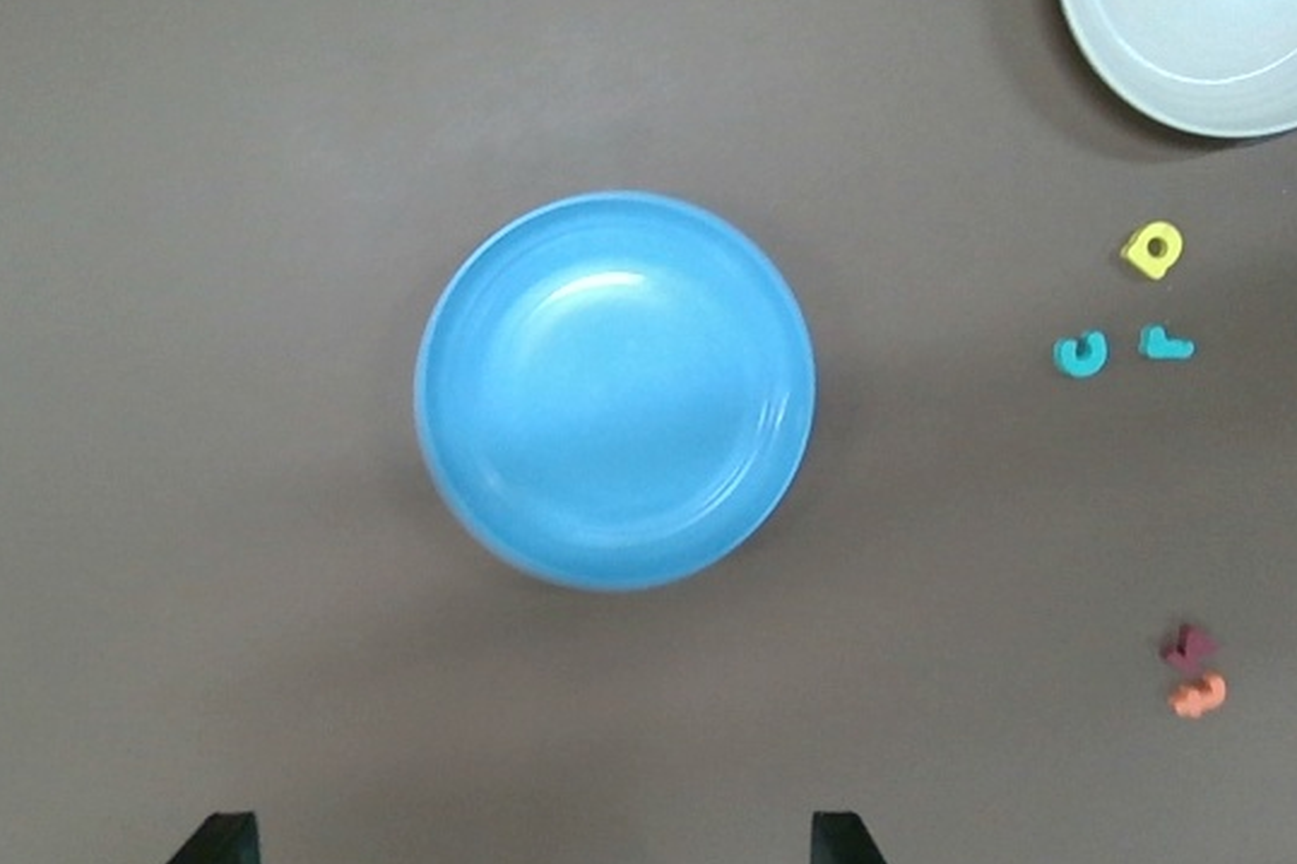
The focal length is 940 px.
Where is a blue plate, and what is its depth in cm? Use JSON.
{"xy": [614, 386], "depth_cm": 47.8}
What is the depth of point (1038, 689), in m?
0.53
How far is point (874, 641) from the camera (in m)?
0.52
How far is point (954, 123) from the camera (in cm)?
46.4
